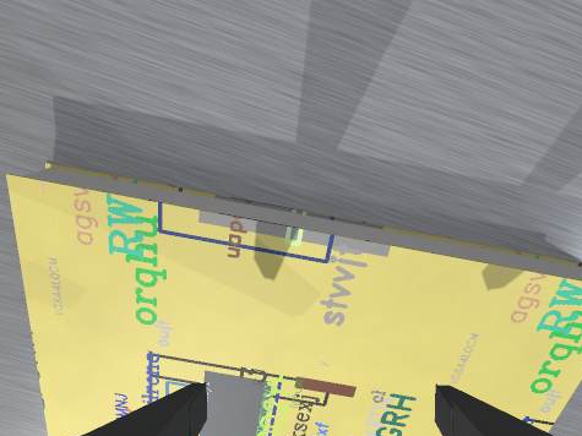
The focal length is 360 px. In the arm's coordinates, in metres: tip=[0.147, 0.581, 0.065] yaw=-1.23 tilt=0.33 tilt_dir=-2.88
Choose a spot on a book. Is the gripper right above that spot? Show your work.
Book: at (289, 322)
Where the gripper would land: (322, 346)
Offset right in the image ~ -0.013 m
Offset up in the image ~ 0.012 m
Image right, in the arm's axes = (cos(yaw), sin(yaw)) = (cos(-1.23), sin(-1.23)) = (0.334, -0.942)
Image up, in the arm's axes = (-sin(yaw), cos(yaw)) = (0.942, 0.334)
Move = offset right * image right + offset up * image up = -0.013 * (0.334, -0.942) + 0.012 * (0.942, 0.334) = (0.007, 0.016) m
Goal = tip + move = (0.147, 0.581) + (0.007, 0.016) = (0.154, 0.597) m
Length of the move = sqrt(0.007**2 + 0.016**2) = 0.017 m
Lined up (within 0.02 m)? 0.017 < 0.02, so yes
